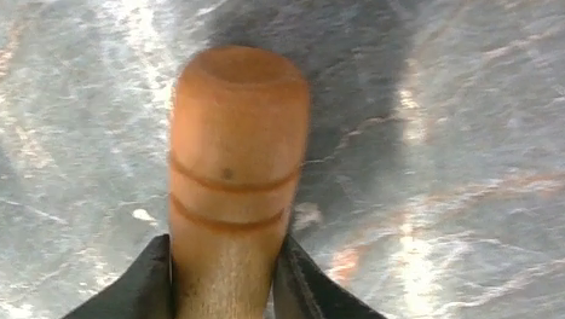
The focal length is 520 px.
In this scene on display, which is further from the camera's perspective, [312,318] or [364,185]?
[364,185]

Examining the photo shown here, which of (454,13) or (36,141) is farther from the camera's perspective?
(36,141)

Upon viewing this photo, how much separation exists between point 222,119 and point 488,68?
0.058m

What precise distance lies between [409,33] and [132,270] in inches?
3.02

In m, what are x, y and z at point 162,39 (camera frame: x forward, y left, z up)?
(0.117, 0.027, 0.027)

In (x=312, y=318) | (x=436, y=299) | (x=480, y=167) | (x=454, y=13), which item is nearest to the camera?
(x=312, y=318)

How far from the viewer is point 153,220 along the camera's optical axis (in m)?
0.151

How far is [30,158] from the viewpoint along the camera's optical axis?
14.1 centimetres

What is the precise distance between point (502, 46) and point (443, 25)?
1.3cm

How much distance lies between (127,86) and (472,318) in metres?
0.121

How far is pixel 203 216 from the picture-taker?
108 millimetres

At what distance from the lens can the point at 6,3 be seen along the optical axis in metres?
0.115

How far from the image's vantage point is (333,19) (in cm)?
11.2

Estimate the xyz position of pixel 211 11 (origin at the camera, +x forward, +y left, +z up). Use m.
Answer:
(0.113, 0.016, 0.032)

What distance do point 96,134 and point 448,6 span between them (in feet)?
0.292

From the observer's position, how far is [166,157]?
137 mm

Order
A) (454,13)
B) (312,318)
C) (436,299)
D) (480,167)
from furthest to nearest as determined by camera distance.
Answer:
(436,299), (480,167), (454,13), (312,318)

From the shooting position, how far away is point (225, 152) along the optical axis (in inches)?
3.92

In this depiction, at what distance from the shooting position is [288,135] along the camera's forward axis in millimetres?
102

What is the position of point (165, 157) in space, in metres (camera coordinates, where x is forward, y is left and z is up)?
(0.137, 0.031, 0.000)

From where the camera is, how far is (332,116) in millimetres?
125

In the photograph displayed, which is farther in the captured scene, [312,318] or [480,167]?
[480,167]

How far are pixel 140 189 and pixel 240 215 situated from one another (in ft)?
0.156
